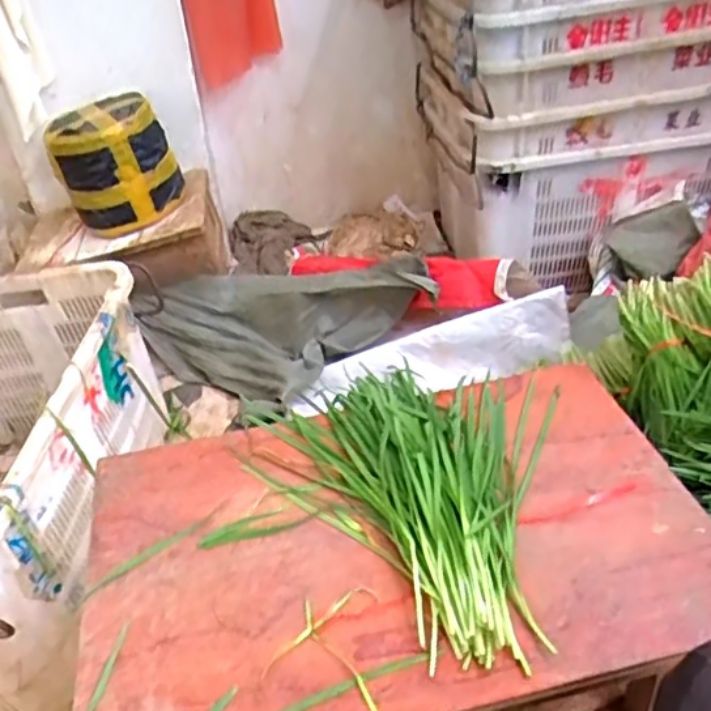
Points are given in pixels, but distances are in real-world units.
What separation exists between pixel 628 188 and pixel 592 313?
355mm

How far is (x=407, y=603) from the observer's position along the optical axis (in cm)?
64.7

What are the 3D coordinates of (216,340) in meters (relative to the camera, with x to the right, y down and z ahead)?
(-0.294, -0.032, 1.538)

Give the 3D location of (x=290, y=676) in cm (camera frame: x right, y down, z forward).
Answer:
(-5.4, 26.8, 60.9)

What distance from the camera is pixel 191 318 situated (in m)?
1.619

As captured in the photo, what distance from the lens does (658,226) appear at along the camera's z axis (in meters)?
1.533

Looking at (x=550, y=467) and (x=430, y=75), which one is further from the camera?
(x=430, y=75)

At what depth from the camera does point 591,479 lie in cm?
76.0

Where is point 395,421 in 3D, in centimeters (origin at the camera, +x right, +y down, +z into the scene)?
(4.4, 7.4, 81.2)

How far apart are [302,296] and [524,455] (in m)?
0.820

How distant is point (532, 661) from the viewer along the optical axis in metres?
0.596

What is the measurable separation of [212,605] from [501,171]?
1184 millimetres

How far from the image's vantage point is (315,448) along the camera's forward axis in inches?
32.65

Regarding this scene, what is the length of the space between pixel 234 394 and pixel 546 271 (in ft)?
2.547

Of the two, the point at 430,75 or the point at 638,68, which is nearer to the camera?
the point at 638,68

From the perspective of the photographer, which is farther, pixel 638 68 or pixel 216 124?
pixel 216 124

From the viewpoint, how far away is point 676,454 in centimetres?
88.5

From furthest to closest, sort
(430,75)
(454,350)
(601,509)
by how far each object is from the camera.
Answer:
(430,75)
(454,350)
(601,509)

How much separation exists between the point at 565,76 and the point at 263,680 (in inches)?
53.50

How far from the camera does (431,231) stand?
218.0cm

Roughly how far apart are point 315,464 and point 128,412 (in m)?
0.535

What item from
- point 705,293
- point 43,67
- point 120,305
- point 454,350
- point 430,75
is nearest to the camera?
point 705,293

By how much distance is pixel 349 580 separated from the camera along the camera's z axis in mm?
682
